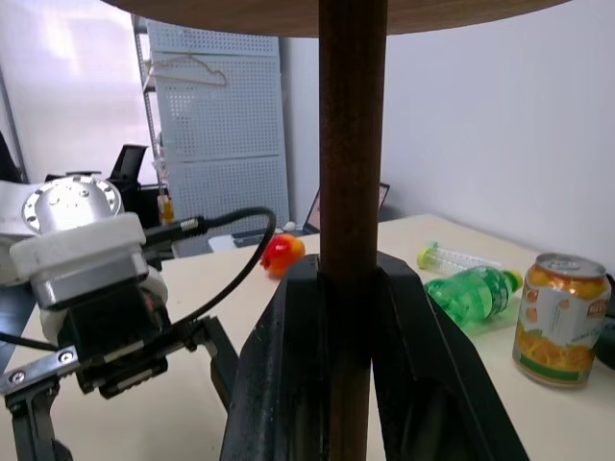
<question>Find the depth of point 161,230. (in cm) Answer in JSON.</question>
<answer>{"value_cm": 19.2}</answer>
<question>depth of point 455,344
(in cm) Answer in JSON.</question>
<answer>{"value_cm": 6.4}</answer>
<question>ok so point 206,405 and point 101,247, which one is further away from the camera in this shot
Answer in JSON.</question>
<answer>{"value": "point 206,405"}</answer>
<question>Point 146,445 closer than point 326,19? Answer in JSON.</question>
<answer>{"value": false}</answer>
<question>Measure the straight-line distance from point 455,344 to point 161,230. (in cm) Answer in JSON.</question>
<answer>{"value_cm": 16.2}</answer>
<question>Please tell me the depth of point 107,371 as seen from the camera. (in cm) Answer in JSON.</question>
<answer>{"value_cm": 18.5}</answer>
